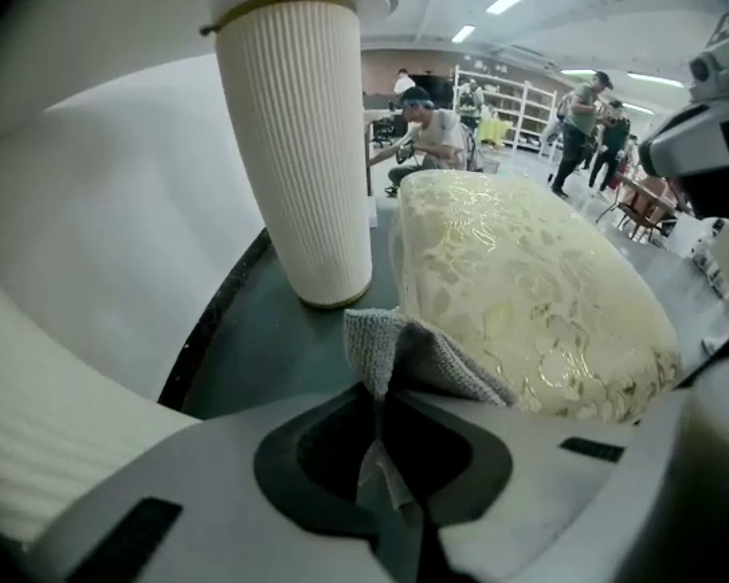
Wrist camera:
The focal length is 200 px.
- What's the distance from my viewpoint to the spot at [313, 317]?
- 61.9 centimetres
- Is the distance from the camera to the spot at [394, 366] greater than the distance to the spot at [279, 234]?
- No
- i need the depth for the spot at [530, 399]
- 6.9 centimetres
- What depth would a depth sensor at the camera report for the spot at [313, 98]?
- 25.6 centimetres
- I'm trying to tell which is farther from the camera, the spot at [520, 325] or the spot at [245, 153].
- The spot at [245, 153]
- What is the direct line distance between the spot at [313, 317] and the spot at [394, 366]?
- 54.8 centimetres
- Give an estimate of the distance between the spot at [530, 399] and the spot at [279, 234].
- 50.4 centimetres
